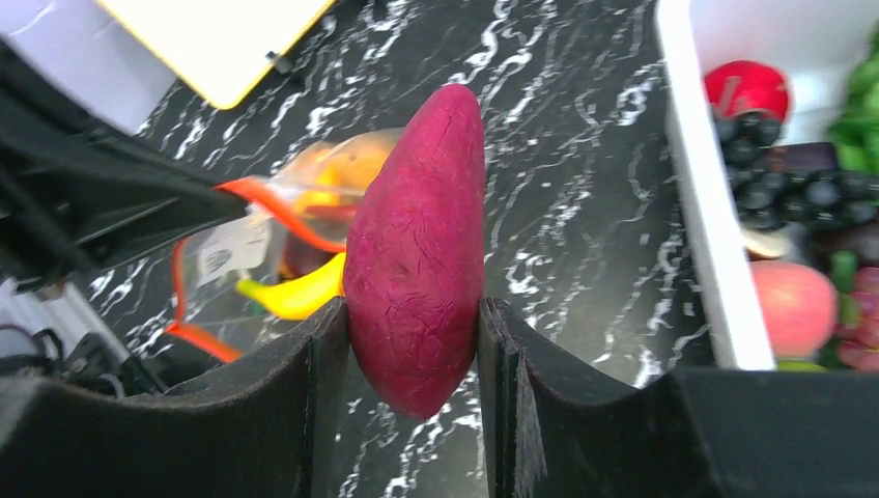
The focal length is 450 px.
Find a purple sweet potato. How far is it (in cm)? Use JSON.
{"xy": [419, 249], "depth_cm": 12.8}
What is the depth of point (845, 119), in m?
0.32
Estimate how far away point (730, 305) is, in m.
0.23
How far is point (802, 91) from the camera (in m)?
0.37
